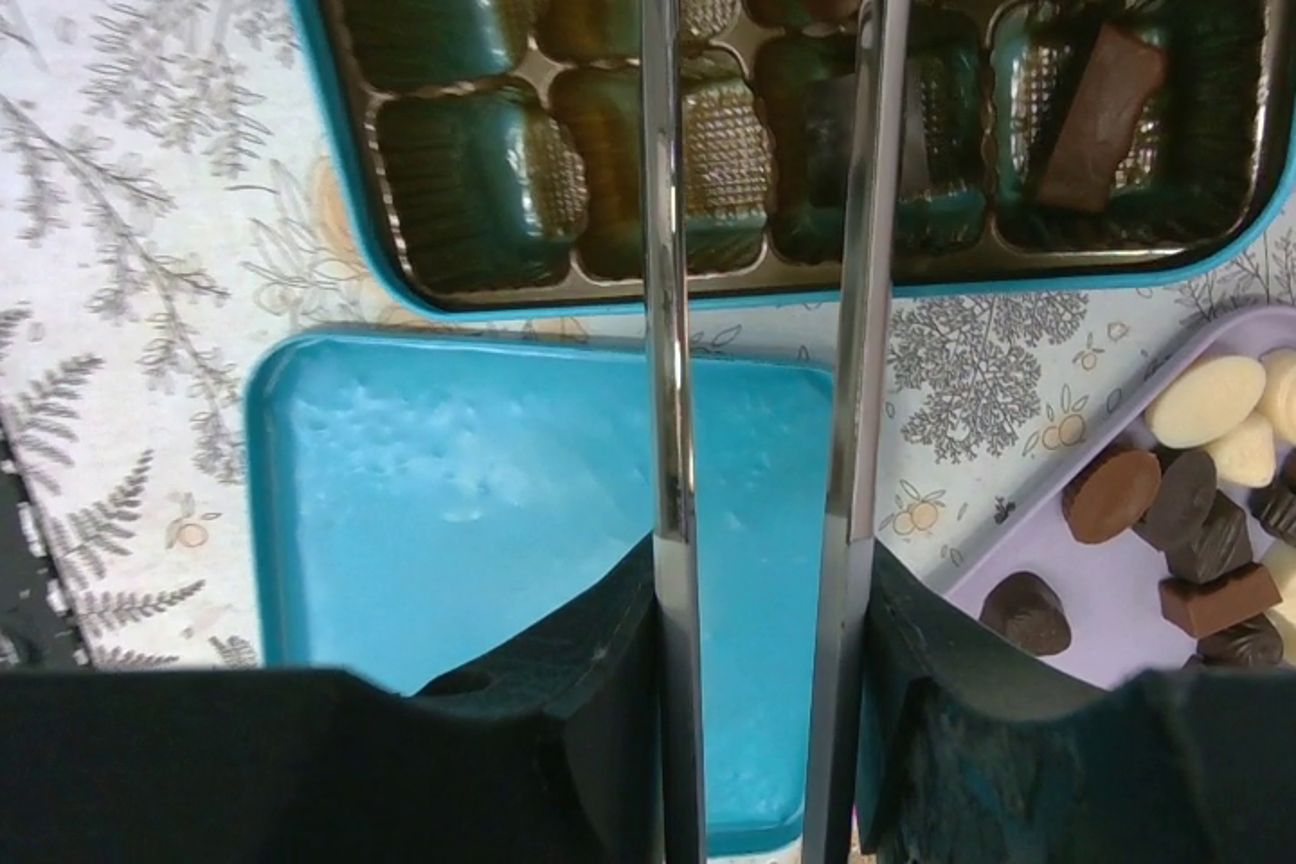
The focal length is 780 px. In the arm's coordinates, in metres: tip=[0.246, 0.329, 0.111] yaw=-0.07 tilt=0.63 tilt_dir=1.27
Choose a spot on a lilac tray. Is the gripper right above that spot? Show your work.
Lilac tray: at (1106, 575)
Going straight down, the gripper lands at: (712, 416)
Gap right in the picture ≈ 0.145 m
Gap up in the picture ≈ -0.066 m
Picture right, in the arm's axes = (cos(yaw), sin(yaw)) = (cos(-0.07), sin(-0.07)) = (0.998, -0.070)
Picture up, in the arm's axes = (-sin(yaw), cos(yaw)) = (0.070, 0.998)
Move = gap right × picture right + gap up × picture up = 0.145 × (0.998, -0.070) + (-0.066) × (0.070, 0.998) = (0.140, -0.076) m
Target = tip + move = (0.246, 0.329) + (0.140, -0.076) = (0.386, 0.253) m
Distance to move = √(0.140² + (-0.076)²) = 0.159 m
Lined up (within 0.02 m)? 0.159 ≥ 0.02, so no
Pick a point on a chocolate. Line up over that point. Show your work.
Chocolate: at (1021, 616)
Going straight down, the gripper lands at: (712, 416)
Gap right in the picture ≈ 0.104 m
Gap up in the picture ≈ -0.071 m
Picture right, in the arm's axes = (cos(yaw), sin(yaw)) = (cos(-0.07), sin(-0.07)) = (0.998, -0.070)
Picture up, in the arm's axes = (-sin(yaw), cos(yaw)) = (0.070, 0.998)
Move = gap right × picture right + gap up × picture up = 0.104 × (0.998, -0.070) + (-0.071) × (0.070, 0.998) = (0.099, -0.078) m
Target = tip + move = (0.246, 0.329) + (0.099, -0.078) = (0.345, 0.251) m
Distance to move = √(0.099² + (-0.078)²) = 0.126 m
Already lined up (within 0.02 m)? 0.126 ≥ 0.02, so no
